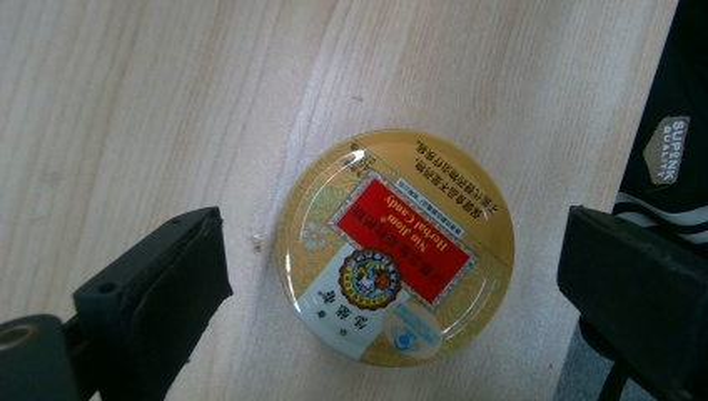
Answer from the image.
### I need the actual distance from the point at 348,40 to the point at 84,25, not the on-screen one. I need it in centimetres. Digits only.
9.7

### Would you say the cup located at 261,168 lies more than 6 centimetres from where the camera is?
Not in the image

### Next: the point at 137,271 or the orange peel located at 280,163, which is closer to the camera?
Can't see any orange peel

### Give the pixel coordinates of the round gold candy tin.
396,246

